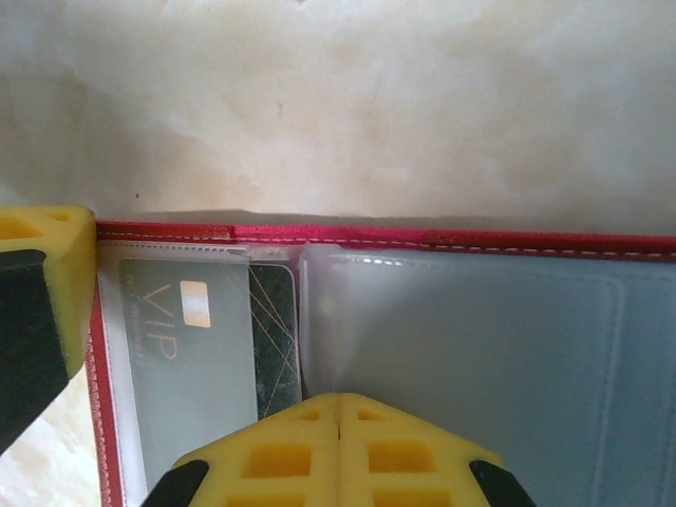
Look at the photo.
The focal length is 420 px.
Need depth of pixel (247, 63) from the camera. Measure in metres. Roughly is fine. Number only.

0.09

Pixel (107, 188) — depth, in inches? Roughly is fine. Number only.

4

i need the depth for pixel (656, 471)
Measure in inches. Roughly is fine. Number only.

3

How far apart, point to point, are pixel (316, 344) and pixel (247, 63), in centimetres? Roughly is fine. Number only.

6

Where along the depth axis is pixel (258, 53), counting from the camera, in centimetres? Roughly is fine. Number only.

9

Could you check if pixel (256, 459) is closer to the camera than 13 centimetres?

Yes

